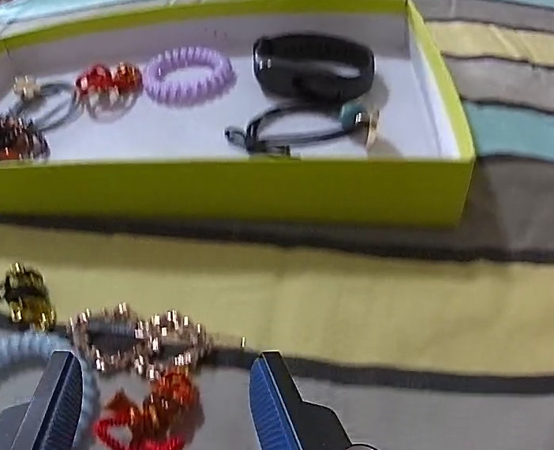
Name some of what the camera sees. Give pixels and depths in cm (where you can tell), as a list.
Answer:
- purple coil (190, 74): 27.1 cm
- grey cord (48, 102)
- teal bead (354, 114): 21.3 cm
- green tray (166, 189): 18.0 cm
- black band (312, 58)
- striped cloth (403, 268): 17.4 cm

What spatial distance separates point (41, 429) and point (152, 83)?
214 millimetres

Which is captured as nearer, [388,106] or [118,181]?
[118,181]

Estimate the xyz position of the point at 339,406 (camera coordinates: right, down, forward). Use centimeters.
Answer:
(2.1, 5.4, 14.0)

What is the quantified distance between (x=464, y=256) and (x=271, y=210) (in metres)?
0.08

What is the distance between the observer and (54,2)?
0.40 meters

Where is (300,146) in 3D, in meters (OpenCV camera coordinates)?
(0.011, -0.035, 0.218)

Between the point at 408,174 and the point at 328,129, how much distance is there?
68 millimetres

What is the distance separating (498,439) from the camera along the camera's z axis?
12.8 centimetres

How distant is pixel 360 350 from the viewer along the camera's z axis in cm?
15.2

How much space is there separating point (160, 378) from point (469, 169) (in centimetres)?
12.6

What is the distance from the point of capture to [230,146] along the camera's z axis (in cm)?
22.2

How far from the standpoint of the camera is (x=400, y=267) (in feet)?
0.57

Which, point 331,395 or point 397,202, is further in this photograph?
point 397,202

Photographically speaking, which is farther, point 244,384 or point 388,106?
point 388,106

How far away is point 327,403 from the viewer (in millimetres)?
140

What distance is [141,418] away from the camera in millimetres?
130

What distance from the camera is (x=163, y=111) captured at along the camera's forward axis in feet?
0.81
